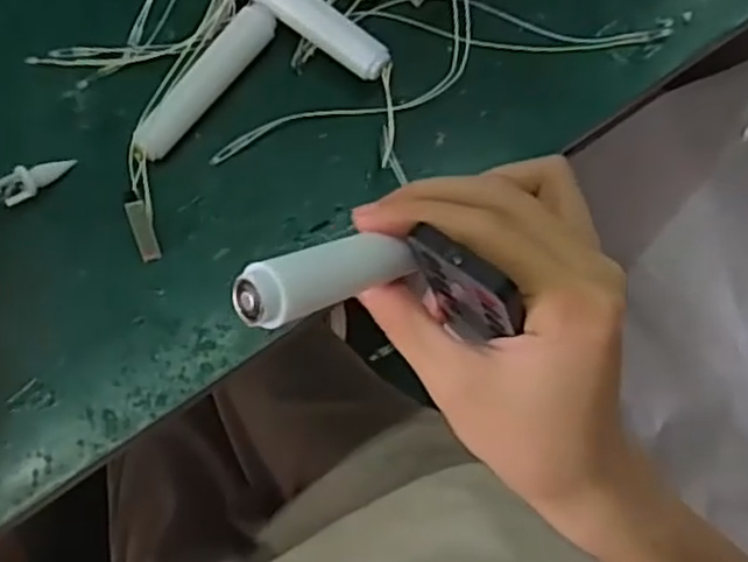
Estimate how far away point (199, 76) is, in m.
0.362
